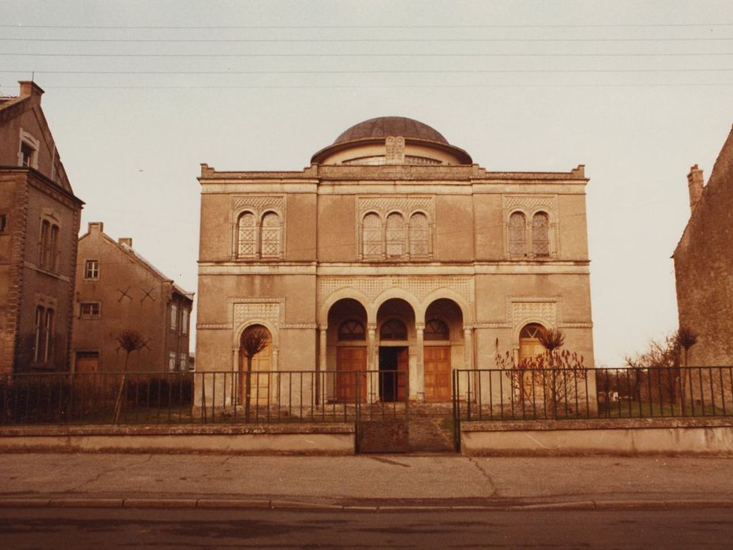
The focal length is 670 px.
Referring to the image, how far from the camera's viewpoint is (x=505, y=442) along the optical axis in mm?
13270

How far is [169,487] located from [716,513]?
26.5 ft

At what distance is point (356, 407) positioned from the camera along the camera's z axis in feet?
46.4

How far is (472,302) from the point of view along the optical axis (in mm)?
25995

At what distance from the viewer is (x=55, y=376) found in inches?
598

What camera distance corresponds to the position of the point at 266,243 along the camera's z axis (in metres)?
26.3

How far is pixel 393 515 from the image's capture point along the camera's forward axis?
30.0 feet

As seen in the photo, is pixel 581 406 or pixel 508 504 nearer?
pixel 508 504

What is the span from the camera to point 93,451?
1344 cm

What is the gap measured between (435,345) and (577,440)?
14.8 m

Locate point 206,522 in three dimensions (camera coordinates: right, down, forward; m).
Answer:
(-2.03, 3.14, 8.54)

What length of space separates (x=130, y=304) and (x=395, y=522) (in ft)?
109

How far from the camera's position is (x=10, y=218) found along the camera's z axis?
80.5 ft

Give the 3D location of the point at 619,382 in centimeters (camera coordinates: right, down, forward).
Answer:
(556, 236, 1482)

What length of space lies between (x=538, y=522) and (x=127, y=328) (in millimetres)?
33431

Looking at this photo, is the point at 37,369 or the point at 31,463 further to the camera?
the point at 37,369

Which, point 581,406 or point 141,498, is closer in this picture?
point 141,498

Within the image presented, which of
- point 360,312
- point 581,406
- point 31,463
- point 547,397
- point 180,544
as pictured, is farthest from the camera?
point 360,312

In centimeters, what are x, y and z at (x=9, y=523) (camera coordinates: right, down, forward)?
(-447, 311, 845)

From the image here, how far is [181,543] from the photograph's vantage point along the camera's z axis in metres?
7.36

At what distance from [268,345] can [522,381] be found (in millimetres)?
13781

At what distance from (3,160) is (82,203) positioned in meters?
4.12

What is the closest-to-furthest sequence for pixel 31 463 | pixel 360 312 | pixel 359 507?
pixel 359 507 < pixel 31 463 < pixel 360 312
